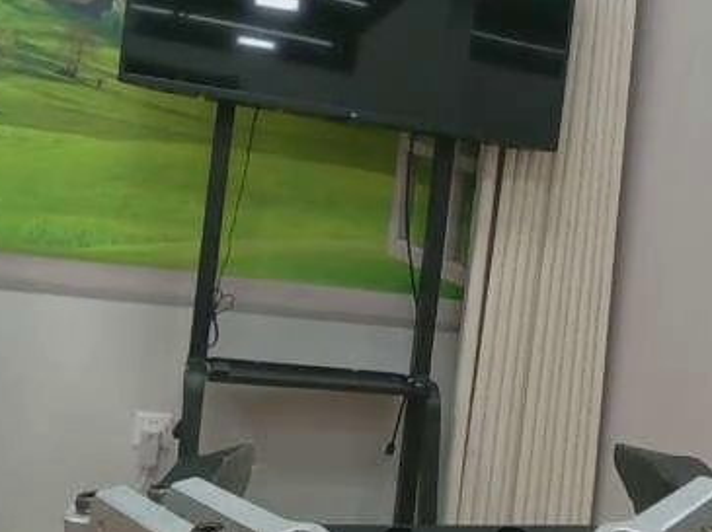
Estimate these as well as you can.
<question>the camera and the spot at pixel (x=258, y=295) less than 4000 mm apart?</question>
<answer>yes</answer>
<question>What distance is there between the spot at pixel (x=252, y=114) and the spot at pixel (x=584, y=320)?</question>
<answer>Taking depth into account, the spot at pixel (x=252, y=114) and the spot at pixel (x=584, y=320) are 94.2 cm apart.</answer>
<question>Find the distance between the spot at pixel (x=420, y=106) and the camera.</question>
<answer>The spot at pixel (x=420, y=106) appears at a camera distance of 166.7 cm.</answer>
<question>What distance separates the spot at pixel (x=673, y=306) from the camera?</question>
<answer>Along the camera's viewing axis, the spot at pixel (x=673, y=306) is 164.4 cm out.</answer>
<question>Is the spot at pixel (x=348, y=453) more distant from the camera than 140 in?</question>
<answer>no</answer>
